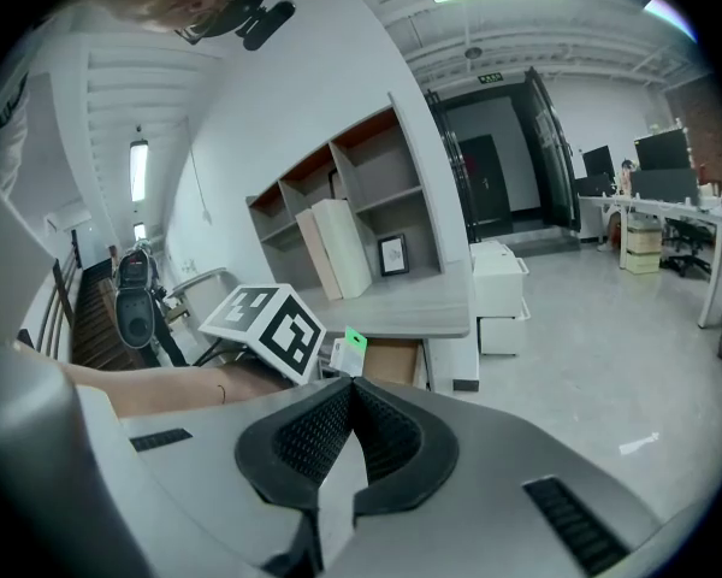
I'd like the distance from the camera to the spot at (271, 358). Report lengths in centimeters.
The camera is 12.0 centimeters from the spot at (271, 358).

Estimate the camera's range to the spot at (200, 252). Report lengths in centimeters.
168.7 centimeters from the camera.

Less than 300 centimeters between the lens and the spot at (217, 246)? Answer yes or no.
yes

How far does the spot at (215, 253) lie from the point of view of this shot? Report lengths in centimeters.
Its depth is about 148.3 centimeters.

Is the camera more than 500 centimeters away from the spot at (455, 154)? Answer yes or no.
no

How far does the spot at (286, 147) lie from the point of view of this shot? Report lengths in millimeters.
It's roughly 731 millimeters from the lens.

